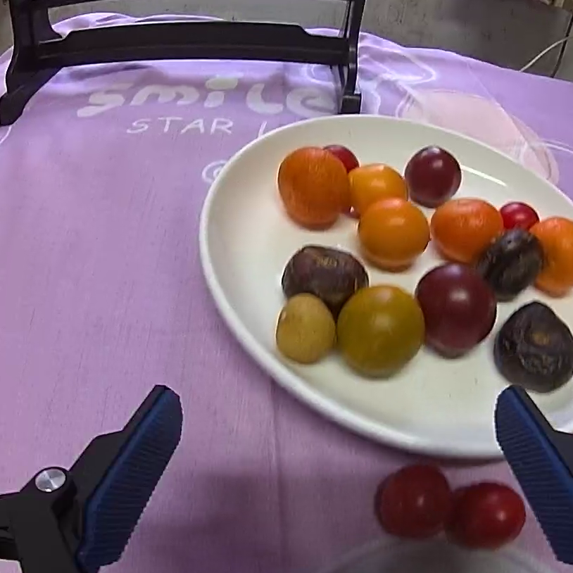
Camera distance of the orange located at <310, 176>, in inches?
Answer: roughly 9.1in
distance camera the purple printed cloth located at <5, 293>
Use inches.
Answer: roughly 7.5in
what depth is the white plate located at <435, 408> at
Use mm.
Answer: roughly 186mm
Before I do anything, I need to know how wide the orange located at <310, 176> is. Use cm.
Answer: roughly 3.8cm
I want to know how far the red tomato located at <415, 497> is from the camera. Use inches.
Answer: roughly 5.6in
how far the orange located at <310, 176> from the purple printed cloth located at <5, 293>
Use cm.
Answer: roughly 18.7cm
